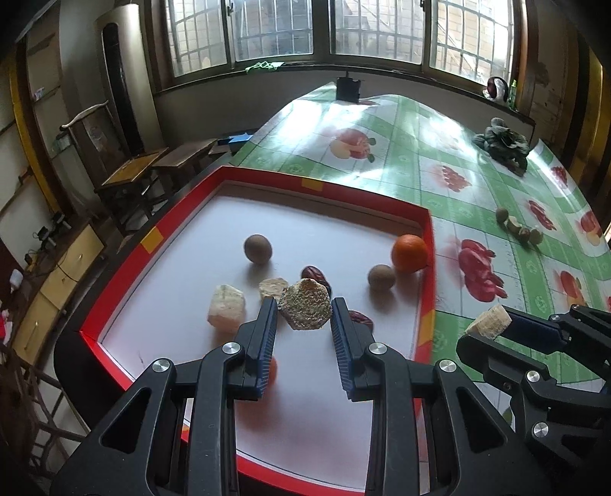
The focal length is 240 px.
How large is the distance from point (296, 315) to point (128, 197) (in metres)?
1.56

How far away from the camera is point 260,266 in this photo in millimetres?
207

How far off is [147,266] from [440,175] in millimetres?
436

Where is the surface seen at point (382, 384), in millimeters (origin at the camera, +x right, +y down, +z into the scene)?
(25, 43, 63)

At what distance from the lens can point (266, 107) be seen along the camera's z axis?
1302 mm

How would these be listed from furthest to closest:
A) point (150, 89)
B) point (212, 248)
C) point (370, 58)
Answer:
1. point (150, 89)
2. point (370, 58)
3. point (212, 248)

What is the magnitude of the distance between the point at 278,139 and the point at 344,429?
0.39 meters

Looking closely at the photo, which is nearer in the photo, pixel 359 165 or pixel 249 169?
pixel 249 169

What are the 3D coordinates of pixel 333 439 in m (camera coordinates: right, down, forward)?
(0.020, 0.121, 0.113)

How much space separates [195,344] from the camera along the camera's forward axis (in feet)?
0.52

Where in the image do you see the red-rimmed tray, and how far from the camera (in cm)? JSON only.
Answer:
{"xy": [267, 176], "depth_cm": 27.3}

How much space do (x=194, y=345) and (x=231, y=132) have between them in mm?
1653

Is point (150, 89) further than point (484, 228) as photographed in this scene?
Yes

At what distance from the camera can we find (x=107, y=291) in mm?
159

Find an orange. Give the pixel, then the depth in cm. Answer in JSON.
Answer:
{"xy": [409, 253], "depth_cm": 18.4}

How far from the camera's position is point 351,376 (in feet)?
0.23

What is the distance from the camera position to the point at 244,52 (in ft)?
3.94

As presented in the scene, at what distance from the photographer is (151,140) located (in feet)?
4.55

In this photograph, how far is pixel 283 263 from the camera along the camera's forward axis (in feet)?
0.69

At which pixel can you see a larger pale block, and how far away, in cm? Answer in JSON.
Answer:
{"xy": [225, 310], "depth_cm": 15.1}

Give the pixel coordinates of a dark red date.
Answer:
(313, 274)
